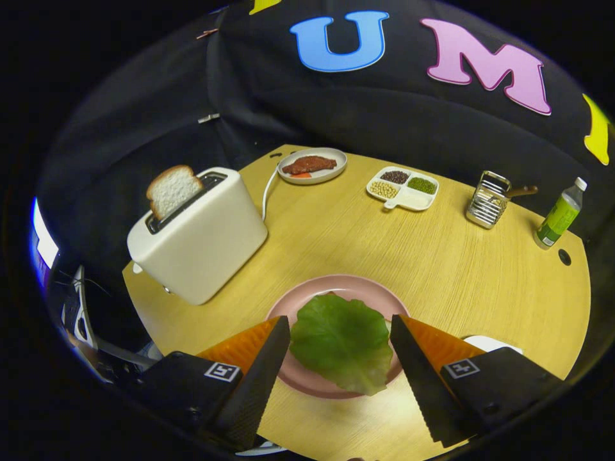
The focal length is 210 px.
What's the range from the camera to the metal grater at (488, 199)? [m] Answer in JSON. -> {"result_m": 0.321}
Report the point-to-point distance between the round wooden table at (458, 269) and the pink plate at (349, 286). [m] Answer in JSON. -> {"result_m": 0.194}
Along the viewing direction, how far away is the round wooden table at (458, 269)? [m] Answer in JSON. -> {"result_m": 0.283}
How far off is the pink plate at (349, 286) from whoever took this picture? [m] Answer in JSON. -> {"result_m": 0.294}
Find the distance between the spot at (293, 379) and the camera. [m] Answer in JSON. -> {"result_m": 0.204}
